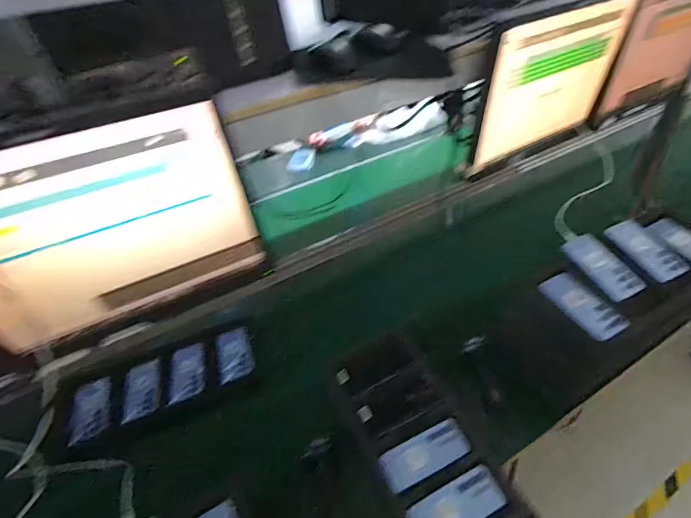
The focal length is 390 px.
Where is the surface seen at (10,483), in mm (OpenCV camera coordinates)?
(-599, 407, 783)

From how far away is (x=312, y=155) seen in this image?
6.286 ft

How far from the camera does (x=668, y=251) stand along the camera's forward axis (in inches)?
31.72

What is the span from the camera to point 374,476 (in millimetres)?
754

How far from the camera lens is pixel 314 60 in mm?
642

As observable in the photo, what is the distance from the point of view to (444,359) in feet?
2.965

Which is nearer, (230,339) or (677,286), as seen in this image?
(677,286)

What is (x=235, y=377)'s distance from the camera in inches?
40.67

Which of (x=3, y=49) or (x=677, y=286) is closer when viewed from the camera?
(x=3, y=49)

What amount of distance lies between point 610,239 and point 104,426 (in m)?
1.240

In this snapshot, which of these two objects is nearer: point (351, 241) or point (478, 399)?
point (478, 399)

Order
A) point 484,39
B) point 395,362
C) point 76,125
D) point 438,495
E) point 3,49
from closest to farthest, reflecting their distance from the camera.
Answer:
point 3,49, point 76,125, point 484,39, point 438,495, point 395,362

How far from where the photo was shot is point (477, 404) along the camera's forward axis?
0.836 metres

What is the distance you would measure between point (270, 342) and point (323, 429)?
0.319 meters

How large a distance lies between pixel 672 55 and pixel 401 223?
90.6cm

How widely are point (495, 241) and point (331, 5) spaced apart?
0.673 metres

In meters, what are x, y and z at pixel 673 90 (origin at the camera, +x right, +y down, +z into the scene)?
(0.866, -0.446, 0.946)

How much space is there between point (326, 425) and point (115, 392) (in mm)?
564

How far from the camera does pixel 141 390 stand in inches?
40.36

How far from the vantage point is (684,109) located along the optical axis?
1026mm

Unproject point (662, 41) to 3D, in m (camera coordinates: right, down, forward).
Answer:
(0.700, -0.481, 0.796)

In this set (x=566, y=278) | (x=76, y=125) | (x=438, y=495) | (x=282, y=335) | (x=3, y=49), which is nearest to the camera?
(x=3, y=49)

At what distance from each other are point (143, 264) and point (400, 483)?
2.042 feet
